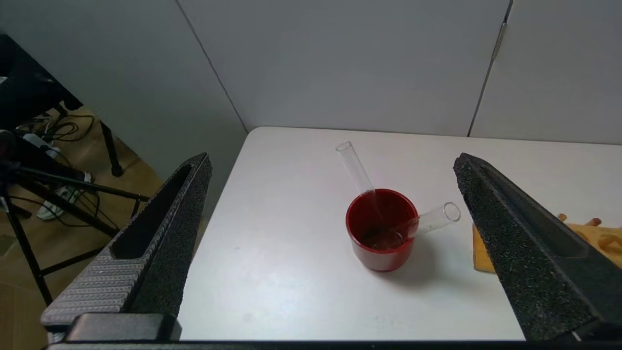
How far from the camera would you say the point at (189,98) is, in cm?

60.5 cm

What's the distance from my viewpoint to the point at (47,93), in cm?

132.6 cm

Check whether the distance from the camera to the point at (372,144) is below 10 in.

no

